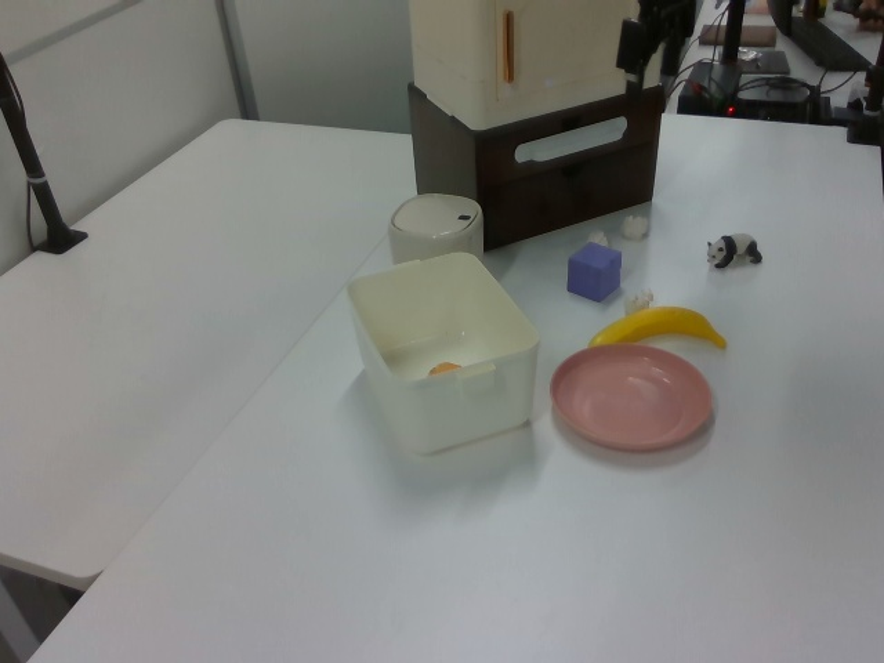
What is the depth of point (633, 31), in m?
1.008
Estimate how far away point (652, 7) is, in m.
1.010
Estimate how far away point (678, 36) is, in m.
1.077
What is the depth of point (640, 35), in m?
1.007
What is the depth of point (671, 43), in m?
1.106
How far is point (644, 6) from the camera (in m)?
1.015
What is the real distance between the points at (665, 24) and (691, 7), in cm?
7.8
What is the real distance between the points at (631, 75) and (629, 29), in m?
0.061
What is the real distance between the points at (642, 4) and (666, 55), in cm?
12.0
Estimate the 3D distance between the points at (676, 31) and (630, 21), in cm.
9.3
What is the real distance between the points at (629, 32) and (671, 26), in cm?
8.5
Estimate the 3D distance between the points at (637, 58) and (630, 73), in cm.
3.1
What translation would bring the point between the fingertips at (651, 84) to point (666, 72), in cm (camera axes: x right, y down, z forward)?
2.6, -2.4, 2.4
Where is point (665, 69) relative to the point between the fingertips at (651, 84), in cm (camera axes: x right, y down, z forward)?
2.4, -2.7, 2.3
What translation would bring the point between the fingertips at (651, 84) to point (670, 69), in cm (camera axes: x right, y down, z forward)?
3.0, -2.5, 1.8
